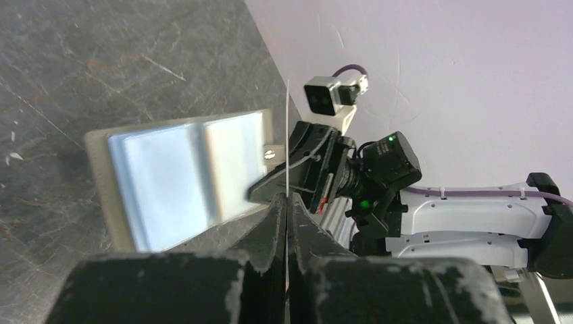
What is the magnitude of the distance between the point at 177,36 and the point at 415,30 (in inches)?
19.58

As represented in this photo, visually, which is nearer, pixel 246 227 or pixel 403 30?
pixel 246 227

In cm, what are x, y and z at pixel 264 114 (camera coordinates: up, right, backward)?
(4.7, -2.6, -28.5)

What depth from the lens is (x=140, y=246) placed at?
0.706ft

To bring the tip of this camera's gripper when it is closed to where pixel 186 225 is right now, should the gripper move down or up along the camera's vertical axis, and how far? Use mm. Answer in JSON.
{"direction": "down", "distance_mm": 34}

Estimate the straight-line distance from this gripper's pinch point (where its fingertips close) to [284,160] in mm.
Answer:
166

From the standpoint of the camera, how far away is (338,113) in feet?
1.16

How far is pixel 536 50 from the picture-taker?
579 millimetres

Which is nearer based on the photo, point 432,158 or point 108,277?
point 108,277

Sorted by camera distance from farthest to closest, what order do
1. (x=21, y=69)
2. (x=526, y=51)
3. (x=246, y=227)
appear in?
(x=526, y=51) → (x=246, y=227) → (x=21, y=69)

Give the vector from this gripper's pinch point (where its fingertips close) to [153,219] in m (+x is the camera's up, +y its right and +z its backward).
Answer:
(-0.024, -0.102, -0.071)

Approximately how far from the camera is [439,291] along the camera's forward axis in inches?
1.22

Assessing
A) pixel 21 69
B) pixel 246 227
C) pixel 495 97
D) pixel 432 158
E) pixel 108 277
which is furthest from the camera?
pixel 432 158

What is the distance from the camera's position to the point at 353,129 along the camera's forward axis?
766 millimetres

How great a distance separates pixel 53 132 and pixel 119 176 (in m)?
0.12

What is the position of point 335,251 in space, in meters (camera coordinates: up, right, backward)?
(-0.023, 0.012, -0.076)

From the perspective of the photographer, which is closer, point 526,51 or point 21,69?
point 21,69

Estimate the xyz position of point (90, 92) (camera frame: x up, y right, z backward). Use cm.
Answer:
(7.4, -21.3, -30.7)

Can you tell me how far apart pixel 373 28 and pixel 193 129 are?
58.0 centimetres

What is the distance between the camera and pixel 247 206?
29.0 cm

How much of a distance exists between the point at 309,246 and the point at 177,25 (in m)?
0.49

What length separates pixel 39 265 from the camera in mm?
227

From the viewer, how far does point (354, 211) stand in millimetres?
419

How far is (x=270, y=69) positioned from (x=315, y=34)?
0.14 m

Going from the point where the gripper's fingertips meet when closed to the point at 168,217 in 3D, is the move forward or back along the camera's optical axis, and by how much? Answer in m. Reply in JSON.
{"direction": "forward", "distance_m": 0.080}

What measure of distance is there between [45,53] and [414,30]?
65.2 cm

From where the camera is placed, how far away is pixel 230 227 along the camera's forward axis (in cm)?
41.8
